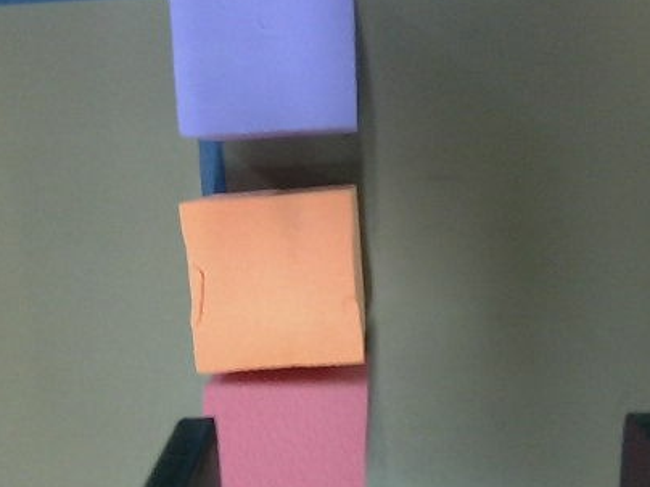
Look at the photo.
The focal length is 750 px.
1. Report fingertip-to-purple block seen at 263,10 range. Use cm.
15.3 cm
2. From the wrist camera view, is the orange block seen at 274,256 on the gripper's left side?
yes
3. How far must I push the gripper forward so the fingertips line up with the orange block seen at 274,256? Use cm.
10.7 cm
